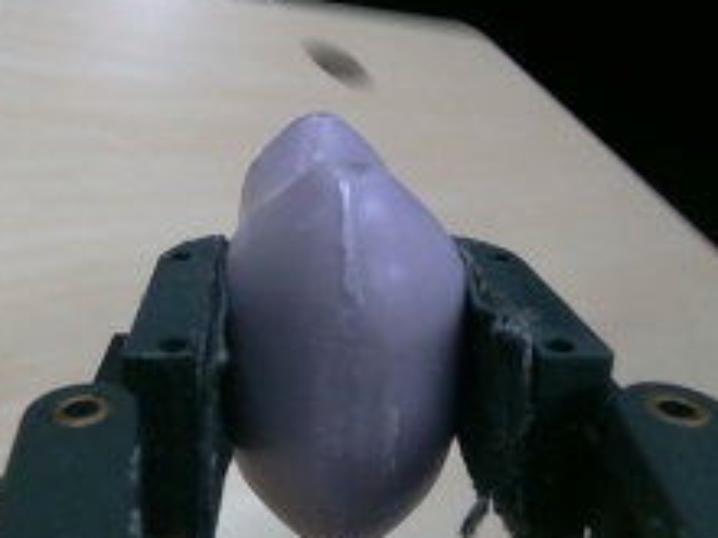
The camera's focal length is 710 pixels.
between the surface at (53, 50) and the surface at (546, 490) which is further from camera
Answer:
the surface at (53, 50)
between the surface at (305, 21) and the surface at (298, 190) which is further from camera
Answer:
the surface at (305, 21)
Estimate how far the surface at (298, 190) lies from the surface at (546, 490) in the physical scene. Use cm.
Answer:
4.3 centimeters
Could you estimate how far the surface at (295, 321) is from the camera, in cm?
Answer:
8.1 centimeters
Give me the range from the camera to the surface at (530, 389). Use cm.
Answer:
7.7 centimeters
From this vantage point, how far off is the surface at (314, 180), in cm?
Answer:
8.4 centimeters
